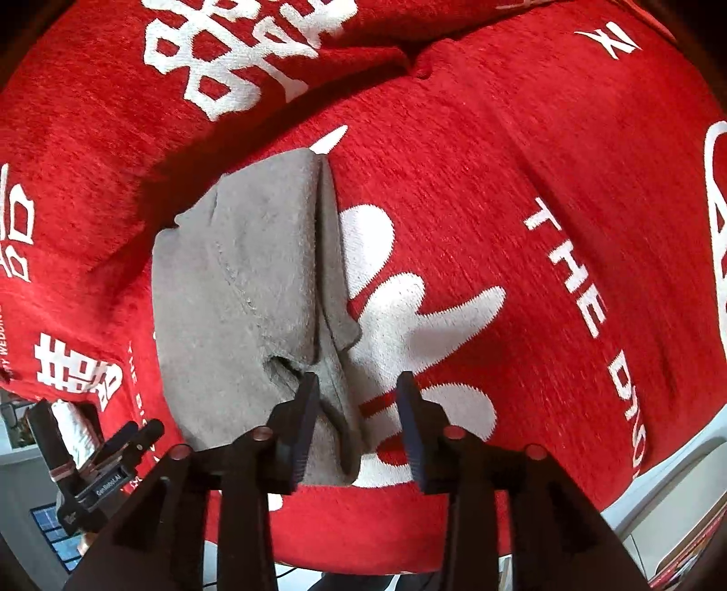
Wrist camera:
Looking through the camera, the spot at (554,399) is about 0.13 m away.
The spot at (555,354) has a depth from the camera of 0.13 m.
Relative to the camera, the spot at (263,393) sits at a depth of 0.16 m.
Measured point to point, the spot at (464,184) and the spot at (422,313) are 0.09 m apart.
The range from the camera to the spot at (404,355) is 0.16 m.
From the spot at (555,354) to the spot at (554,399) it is 0.03 m.
